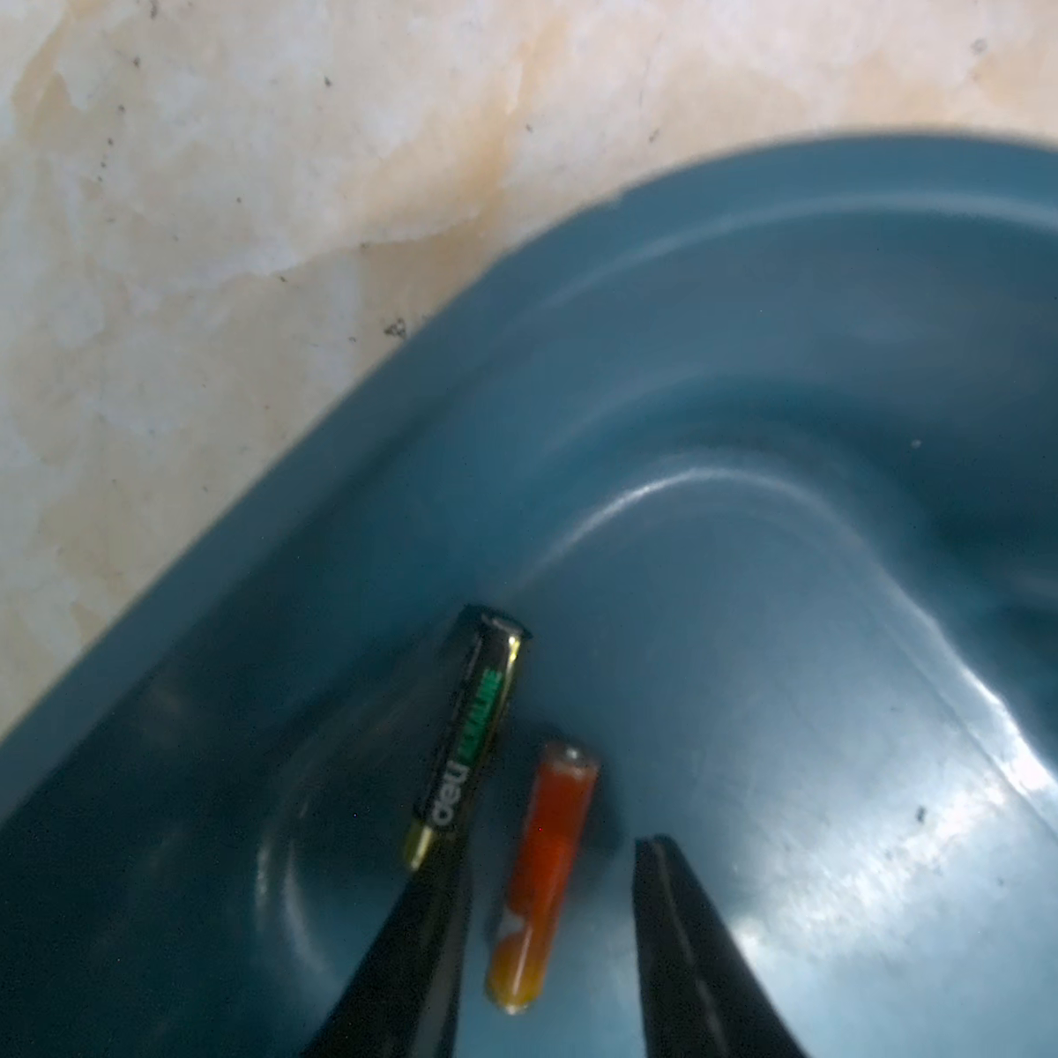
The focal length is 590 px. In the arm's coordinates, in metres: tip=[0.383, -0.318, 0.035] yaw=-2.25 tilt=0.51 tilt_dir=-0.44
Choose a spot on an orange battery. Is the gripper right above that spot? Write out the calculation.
Orange battery: at (566, 777)
Going straight down, the gripper lands at: (575, 835)
Offset right in the picture ~ -0.001 m
Offset up in the picture ~ 0.009 m
Picture right, in the arm's axes = (cos(yaw), sin(yaw)) = (cos(-2.25), sin(-2.25)) = (-0.628, -0.778)
Picture up, in the arm's axes = (-sin(yaw), cos(yaw)) = (0.778, -0.628)
Move = offset right * picture right + offset up * picture up = -0.001 * (-0.628, -0.778) + 0.009 * (0.778, -0.628) = (0.008, -0.005) m
Target = tip + move = (0.383, -0.318) + (0.008, -0.005) = (0.391, -0.323) m
Distance to move = sqrt(0.008**2 + (-0.005)**2) = 0.009 m
Lined up (within 0.02 m)? 0.009 < 0.02, so yes
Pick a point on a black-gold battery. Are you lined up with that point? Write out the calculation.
Black-gold battery: at (490, 670)
Going straight down, the gripper lands at: (575, 835)
Offset right in the picture ~ -0.013 m
Offset up in the picture ~ 0.028 m
Picture right, in the arm's axes = (cos(yaw), sin(yaw)) = (cos(-2.25), sin(-2.25)) = (-0.628, -0.778)
Picture up, in the arm's axes = (-sin(yaw), cos(yaw)) = (0.778, -0.628)
Move = offset right * picture right + offset up * picture up = -0.013 * (-0.628, -0.778) + 0.028 * (0.778, -0.628) = (0.030, -0.007) m
Target = tip + move = (0.383, -0.318) + (0.030, -0.007) = (0.413, -0.325) m
Distance to move = sqrt(0.030**2 + (-0.007)**2) = 0.031 m
Lined up (within 0.02 m)? 0.031 >= 0.02, so no
